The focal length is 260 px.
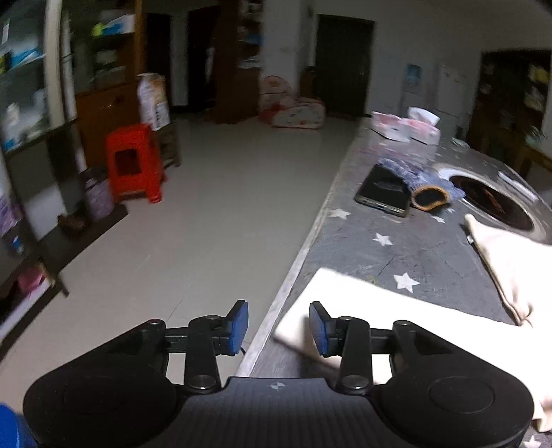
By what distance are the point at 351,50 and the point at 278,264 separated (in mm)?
4492

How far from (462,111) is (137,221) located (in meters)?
5.06

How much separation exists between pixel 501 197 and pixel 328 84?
4.59 m

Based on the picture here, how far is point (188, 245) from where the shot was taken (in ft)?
4.28

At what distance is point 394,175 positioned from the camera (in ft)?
1.37

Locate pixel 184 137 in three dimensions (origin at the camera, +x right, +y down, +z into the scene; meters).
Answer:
(-1.126, -1.092, 2.989)

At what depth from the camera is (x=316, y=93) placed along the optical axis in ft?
14.24

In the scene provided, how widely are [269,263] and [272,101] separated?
3342 mm

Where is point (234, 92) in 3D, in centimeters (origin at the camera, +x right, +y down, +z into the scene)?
(-58.8, -188.4, 335.4)

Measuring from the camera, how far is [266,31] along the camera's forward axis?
132.35 inches

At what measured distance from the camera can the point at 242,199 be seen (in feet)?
5.63

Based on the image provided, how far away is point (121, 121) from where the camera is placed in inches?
61.99

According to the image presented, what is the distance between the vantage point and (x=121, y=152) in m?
1.47

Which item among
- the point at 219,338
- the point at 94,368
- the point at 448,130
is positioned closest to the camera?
the point at 94,368

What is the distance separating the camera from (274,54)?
11.668 ft

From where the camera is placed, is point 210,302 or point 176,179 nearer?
point 210,302

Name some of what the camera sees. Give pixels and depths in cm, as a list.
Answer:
- red stool (134,161): 153.1 cm
- phone (382,190): 36.3 cm
- blue knitted glove (417,182): 34.3 cm
- round metal basin (496,203): 42.5 cm

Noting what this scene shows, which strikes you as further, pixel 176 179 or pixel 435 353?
pixel 176 179
